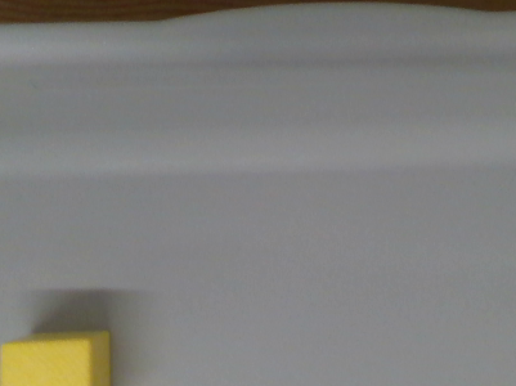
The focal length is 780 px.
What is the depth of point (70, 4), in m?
0.453
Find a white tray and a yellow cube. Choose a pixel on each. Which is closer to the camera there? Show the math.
White tray: pixel (378, 242), depth ≈ 43.6 cm
Yellow cube: pixel (55, 375), depth ≈ 38.2 cm
Compare the depths: 38.2 < 43.6
Answer: yellow cube
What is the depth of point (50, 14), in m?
0.453
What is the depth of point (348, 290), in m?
0.434
